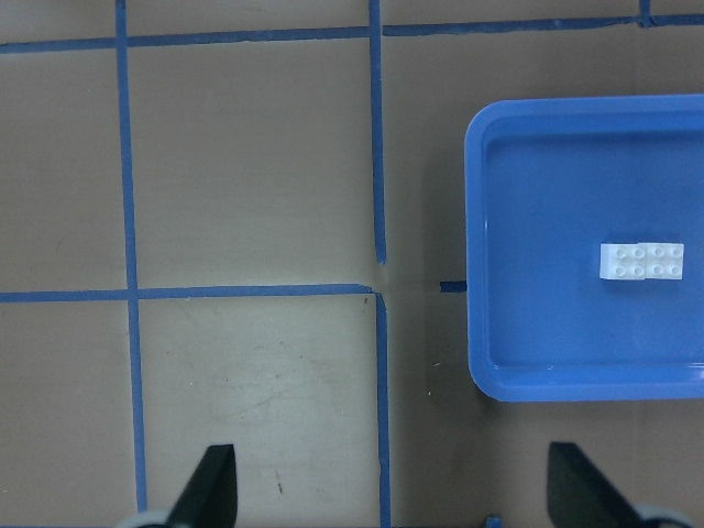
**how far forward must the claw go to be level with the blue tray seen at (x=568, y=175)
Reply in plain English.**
328 mm forward.

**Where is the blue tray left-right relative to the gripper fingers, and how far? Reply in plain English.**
Estimate: 183 mm right.

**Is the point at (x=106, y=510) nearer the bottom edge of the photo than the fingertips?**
Yes.

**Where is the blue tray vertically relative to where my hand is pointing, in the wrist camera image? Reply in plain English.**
It's 105 mm up.

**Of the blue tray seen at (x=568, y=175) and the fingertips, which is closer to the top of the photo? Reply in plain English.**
The blue tray seen at (x=568, y=175) is closer to the top edge than the fingertips.

